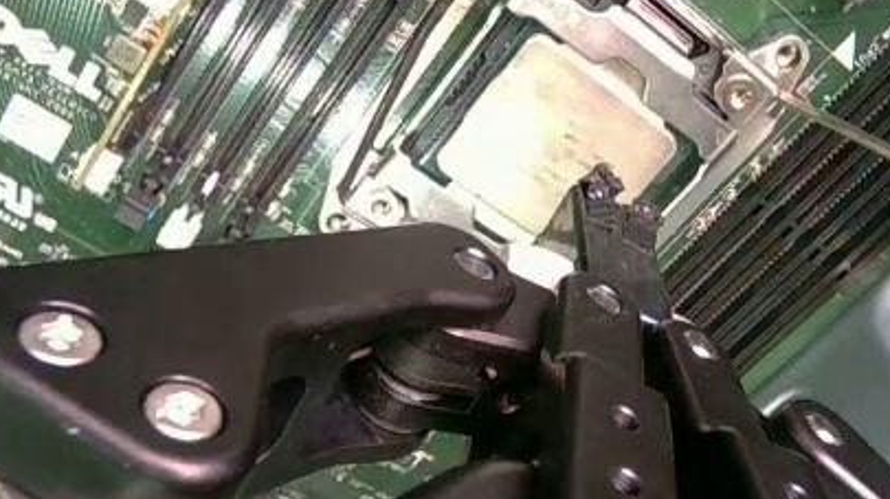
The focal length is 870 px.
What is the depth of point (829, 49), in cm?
19.0
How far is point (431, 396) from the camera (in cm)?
11.3
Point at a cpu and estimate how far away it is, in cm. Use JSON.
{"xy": [548, 135], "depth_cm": 19.0}
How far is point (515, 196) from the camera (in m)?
0.198
